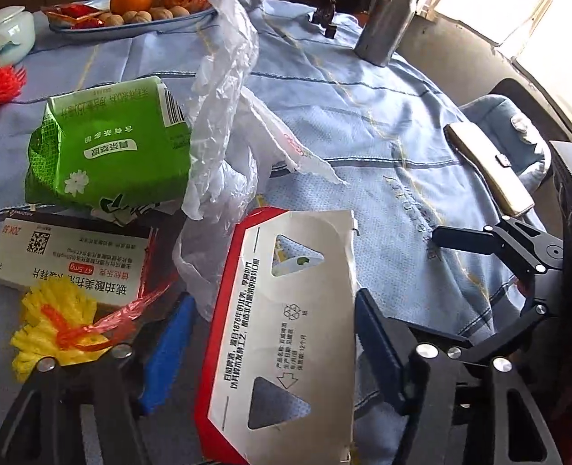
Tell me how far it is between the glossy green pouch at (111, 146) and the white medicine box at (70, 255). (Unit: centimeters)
5.9 cm
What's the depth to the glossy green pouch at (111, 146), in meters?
0.097 m
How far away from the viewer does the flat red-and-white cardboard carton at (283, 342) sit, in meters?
0.100 m
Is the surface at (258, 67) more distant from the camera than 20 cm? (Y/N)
Y
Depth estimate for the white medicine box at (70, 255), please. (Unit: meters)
0.108 m
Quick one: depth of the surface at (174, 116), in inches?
4.5 in
